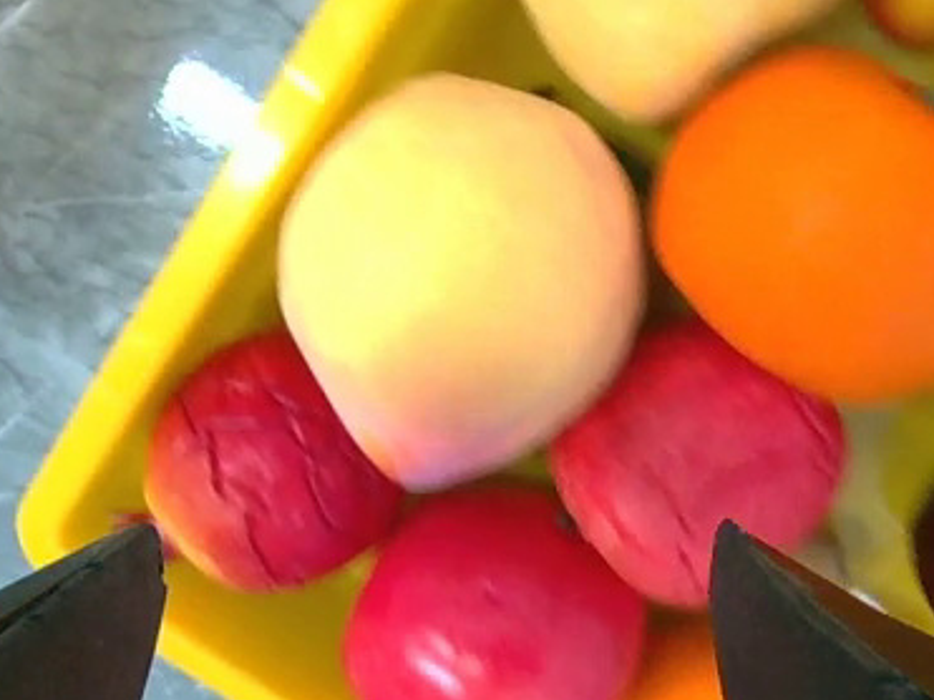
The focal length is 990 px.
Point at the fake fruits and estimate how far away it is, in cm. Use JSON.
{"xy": [459, 308], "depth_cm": 18.5}
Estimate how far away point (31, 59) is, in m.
0.26
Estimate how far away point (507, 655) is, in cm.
22.6
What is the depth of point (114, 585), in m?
0.13
